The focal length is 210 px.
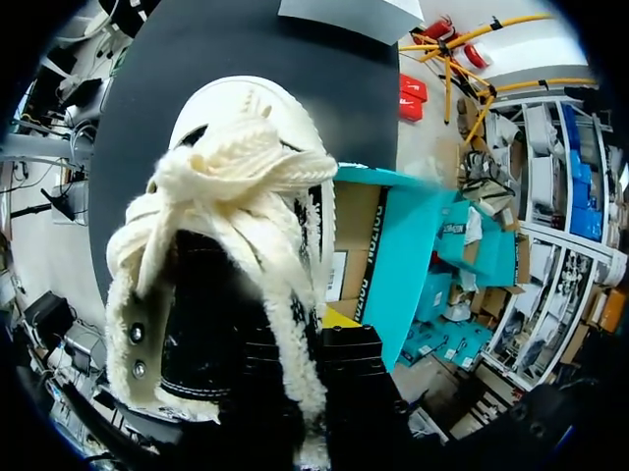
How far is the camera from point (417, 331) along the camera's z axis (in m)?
1.486

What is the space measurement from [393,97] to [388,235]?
0.316 metres

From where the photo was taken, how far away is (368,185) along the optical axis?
391mm

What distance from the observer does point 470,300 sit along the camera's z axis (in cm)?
135.8

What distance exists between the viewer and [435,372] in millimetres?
1803

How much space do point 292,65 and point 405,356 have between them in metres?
1.867

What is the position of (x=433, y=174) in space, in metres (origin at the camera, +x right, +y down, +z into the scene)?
(0.849, -0.428, 1.276)

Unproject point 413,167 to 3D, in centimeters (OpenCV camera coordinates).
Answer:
(65.6, -44.7, 123.9)

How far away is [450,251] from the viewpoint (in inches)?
37.52

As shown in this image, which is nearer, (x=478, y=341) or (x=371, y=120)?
(x=371, y=120)

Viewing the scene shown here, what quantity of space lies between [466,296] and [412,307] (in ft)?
5.231

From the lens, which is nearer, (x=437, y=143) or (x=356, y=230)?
(x=356, y=230)

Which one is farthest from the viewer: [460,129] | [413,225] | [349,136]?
[460,129]

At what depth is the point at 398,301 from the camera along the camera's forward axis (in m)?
0.330

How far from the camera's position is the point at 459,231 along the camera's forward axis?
92.2cm

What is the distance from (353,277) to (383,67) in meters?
0.496

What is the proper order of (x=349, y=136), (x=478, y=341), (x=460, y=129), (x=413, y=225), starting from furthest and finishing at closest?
(x=460, y=129) → (x=478, y=341) → (x=349, y=136) → (x=413, y=225)

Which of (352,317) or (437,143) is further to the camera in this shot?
(437,143)

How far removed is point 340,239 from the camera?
402 millimetres

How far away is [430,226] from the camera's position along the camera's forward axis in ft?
0.912

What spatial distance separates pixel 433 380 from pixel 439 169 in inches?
99.93

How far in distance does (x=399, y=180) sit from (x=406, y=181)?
1.1 centimetres

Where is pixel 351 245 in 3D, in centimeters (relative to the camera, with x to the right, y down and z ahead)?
(7.1, 2.5, 41.2)
